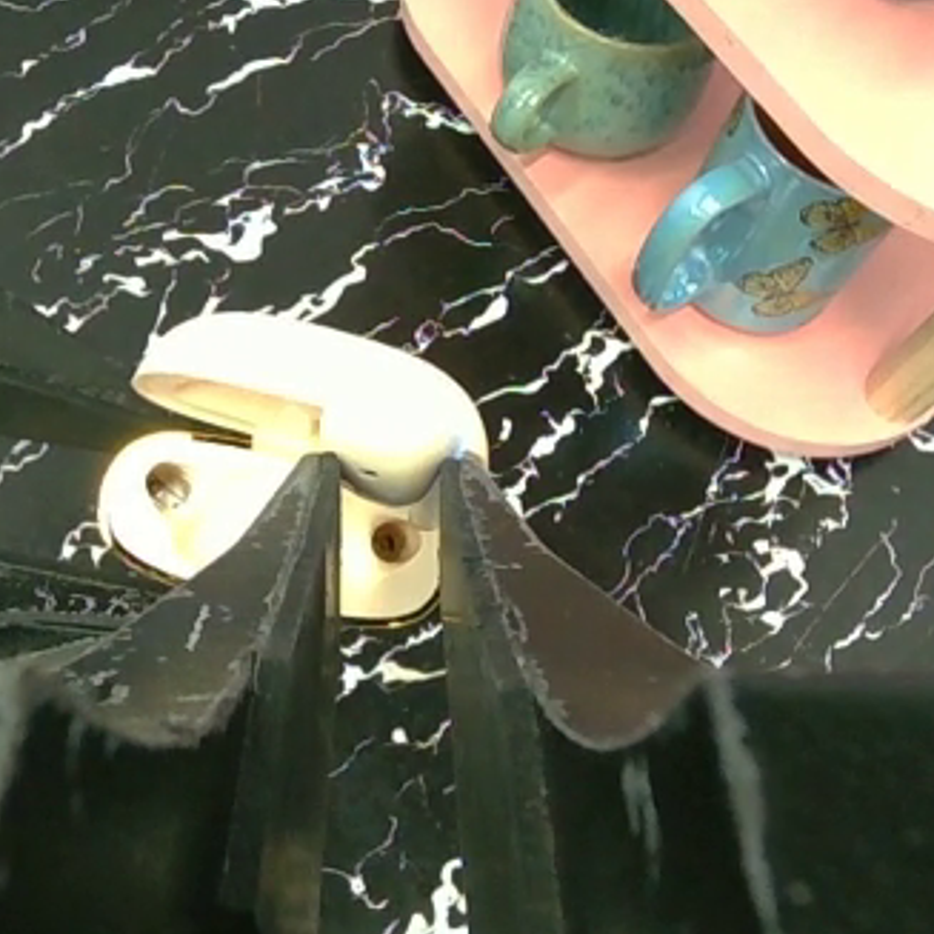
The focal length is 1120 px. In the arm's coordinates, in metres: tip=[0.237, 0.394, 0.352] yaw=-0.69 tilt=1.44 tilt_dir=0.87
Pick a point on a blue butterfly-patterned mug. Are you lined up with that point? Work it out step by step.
Blue butterfly-patterned mug: pixel (761, 241)
Going straight down, the gripper lands at: (375, 540)
Offset right in the picture ≈ 0.179 m
Offset up in the picture ≈ 0.228 m
Picture right, in the arm's axes = (cos(yaw), sin(yaw)) = (cos(-0.69), sin(-0.69)) = (0.771, -0.637)
Picture up, in the arm's axes = (-sin(yaw), cos(yaw)) = (0.637, 0.771)
Move = offset right × picture right + offset up × picture up = 0.179 × (0.771, -0.637) + 0.228 × (0.637, 0.771) = (0.283, 0.062) m
New position = tip + move = (0.237, 0.394) + (0.283, 0.062) = (0.520, 0.456) m
Distance to move = √(0.283² + 0.062²) = 0.290 m
Lined up (within 0.02 m)? 0.290 ≥ 0.02, so no
